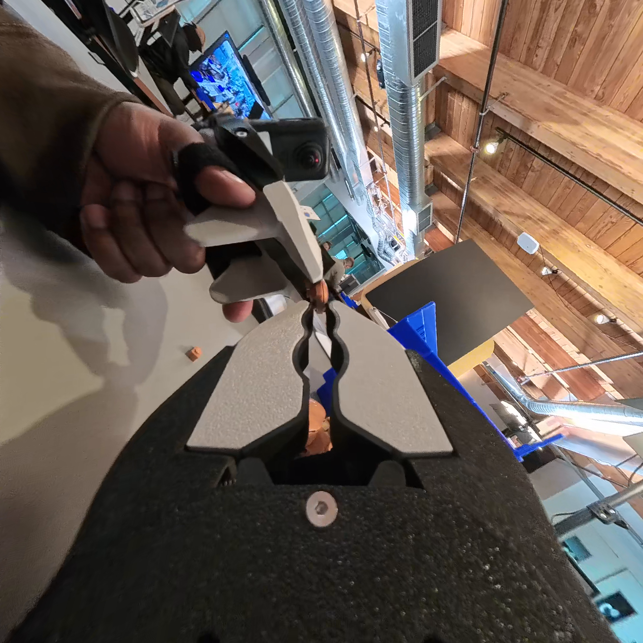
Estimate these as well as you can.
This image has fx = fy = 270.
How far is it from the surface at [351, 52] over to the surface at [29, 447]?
6.517 m
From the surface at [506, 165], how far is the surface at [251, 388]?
4.456 m
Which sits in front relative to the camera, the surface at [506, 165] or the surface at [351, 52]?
The surface at [506, 165]
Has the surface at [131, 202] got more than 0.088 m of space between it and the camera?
Yes
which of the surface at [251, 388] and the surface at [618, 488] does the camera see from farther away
The surface at [618, 488]
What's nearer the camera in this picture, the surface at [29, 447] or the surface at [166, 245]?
The surface at [29, 447]
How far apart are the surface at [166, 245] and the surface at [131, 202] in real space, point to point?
0.028 m
